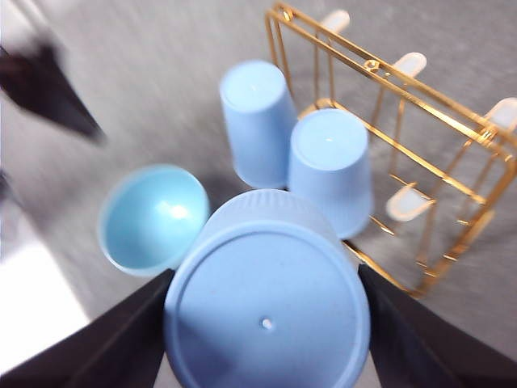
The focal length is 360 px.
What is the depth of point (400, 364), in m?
0.089
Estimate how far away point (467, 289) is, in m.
0.341
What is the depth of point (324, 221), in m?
0.124
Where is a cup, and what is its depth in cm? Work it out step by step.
Position in the image: (259, 112)
Opposite edges: (227, 131), (296, 118)
Apparent size = √((296 − 227)² + (131 − 118)²) = 70 px
Actual size ≈ 6.4 cm
Distance = focal length × actual size ÷ apparent size = 360 × 6.4 ÷ 70 = 32.9 cm
